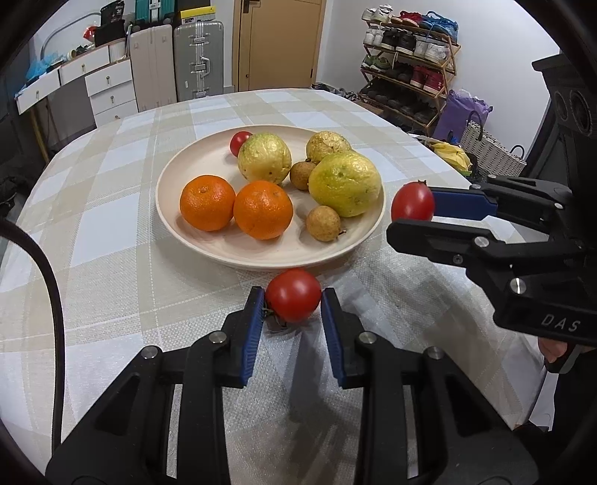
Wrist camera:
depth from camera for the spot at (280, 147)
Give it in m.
0.211 metres
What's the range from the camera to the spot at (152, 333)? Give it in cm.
13.1 centimetres
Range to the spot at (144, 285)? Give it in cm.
15.5 centimetres
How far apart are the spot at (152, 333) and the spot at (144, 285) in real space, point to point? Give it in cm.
4.3 centimetres
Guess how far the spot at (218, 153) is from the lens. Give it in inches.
10.6 inches
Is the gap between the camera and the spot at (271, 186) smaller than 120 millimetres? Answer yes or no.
no
